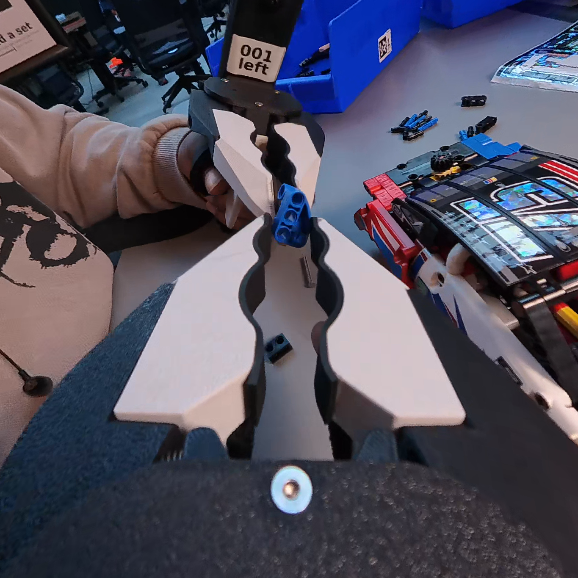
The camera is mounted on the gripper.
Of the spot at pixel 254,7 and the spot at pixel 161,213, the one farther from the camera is the spot at pixel 161,213.
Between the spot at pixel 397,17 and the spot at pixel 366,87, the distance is 113 millimetres.
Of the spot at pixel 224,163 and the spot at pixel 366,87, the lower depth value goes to the spot at pixel 224,163.
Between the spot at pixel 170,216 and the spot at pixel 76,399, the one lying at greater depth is the spot at pixel 170,216.
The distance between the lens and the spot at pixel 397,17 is 436 millimetres.
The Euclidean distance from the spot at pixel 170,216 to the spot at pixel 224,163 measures 207 millimetres.
